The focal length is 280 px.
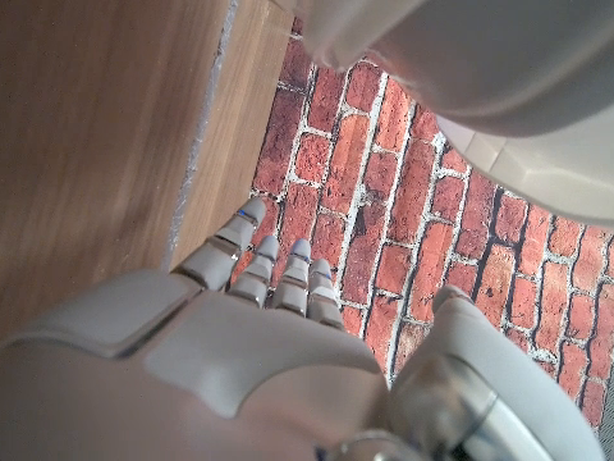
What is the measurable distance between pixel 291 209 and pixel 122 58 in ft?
1.27

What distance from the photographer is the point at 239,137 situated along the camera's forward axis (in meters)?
0.39

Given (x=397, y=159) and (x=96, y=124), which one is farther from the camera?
(x=397, y=159)

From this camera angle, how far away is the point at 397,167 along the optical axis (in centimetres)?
54.9

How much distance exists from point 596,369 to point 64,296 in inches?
33.73

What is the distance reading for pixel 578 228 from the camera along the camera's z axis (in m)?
0.55

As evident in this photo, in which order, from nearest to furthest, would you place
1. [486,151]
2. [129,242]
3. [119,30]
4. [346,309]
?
[486,151]
[119,30]
[129,242]
[346,309]

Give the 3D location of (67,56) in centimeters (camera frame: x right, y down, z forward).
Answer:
(-9.7, -6.5, 12.7)

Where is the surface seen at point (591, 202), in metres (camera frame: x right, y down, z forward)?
(0.079, -0.007, 0.073)

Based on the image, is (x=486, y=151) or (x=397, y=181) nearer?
(x=486, y=151)

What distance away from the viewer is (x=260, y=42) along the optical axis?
0.38 meters

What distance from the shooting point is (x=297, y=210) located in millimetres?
537

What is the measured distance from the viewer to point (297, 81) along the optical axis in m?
0.55

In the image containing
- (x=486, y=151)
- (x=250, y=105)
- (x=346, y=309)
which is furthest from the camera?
(x=346, y=309)

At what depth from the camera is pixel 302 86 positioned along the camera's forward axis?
54.7cm

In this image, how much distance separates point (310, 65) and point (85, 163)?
0.49 metres

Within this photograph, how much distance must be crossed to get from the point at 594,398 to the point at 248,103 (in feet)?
2.76

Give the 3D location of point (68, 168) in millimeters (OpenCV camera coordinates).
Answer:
(-108, -26, 140)

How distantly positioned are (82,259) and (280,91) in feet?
1.52

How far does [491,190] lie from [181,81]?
565mm

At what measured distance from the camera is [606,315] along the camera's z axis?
0.55 m

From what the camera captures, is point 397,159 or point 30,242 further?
point 397,159

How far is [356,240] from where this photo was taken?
54.4 centimetres
